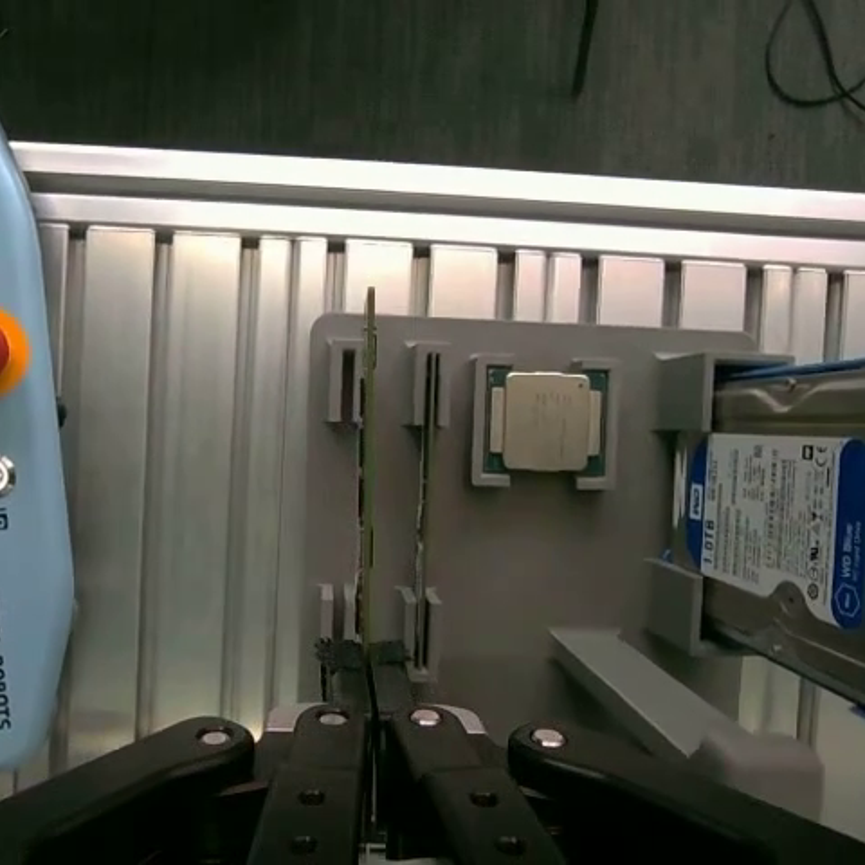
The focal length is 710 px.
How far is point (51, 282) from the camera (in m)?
0.33
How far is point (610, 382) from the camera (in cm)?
31.6
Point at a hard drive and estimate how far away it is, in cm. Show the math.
Location: (793, 494)
Edge pixels: (792, 368), (792, 669)
Apparent size = 669 - 368 = 301 px
Actual size ~ 10.5 cm
Depth = focal length * actual size / apparent size = 710 * 10.5 / 301 = 24.8 cm
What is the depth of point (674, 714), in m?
0.24
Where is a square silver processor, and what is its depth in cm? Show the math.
Location: (548, 413)
Edge pixels: (546, 373), (546, 471)
Apparent size = 471 - 373 = 98 px
Actual size ~ 4.3 cm
Depth = focal length * actual size / apparent size = 710 * 4.3 / 98 = 31.2 cm
